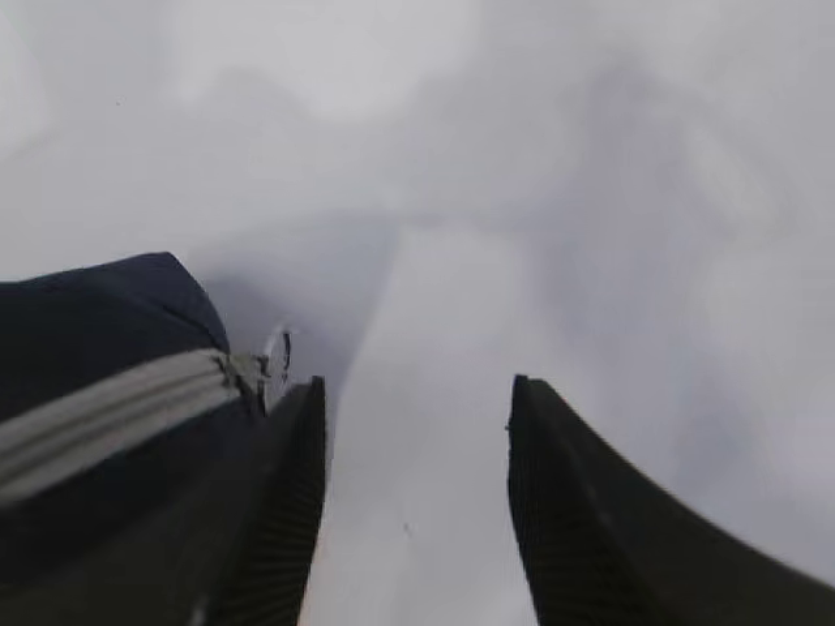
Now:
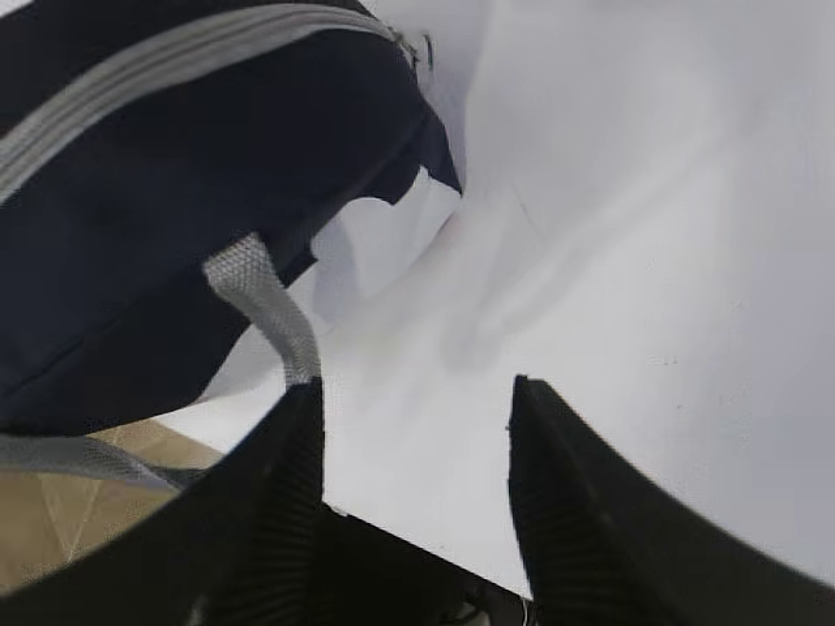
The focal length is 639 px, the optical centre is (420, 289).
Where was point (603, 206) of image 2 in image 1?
hidden
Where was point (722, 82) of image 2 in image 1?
[675, 357]
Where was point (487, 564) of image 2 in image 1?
out of view
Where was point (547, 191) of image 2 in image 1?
[452, 497]
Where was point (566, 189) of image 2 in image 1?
[480, 496]
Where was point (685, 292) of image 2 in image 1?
out of view
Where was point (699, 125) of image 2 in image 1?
[652, 413]
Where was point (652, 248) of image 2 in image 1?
hidden
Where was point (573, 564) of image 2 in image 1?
on the gripper
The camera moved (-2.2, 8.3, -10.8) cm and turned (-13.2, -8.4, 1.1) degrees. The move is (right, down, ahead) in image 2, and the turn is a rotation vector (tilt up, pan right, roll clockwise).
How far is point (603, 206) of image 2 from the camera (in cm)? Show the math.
Match in image 1: hidden, so can't triangulate
Depth ≈ 37.9 cm
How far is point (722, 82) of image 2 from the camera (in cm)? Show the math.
Match in image 1: (675, 357)
Lens distortion: small
Without the rotation = (675, 357) rotated by (13.2, 8.4, -1.1) degrees = (792, 202)
Parallax in y = 202 - 82 = 120 px
Pixels from centre = 202 - 289 = -87 px
Depth = (focal length * move down - pixels from centre * move ahead) / parallax = (639 * 8.3 - (-87) * (-10.8)) / 120 = (5303.7 - 939.6) / 120 = 4364.1 / 120 = 36.4 cm
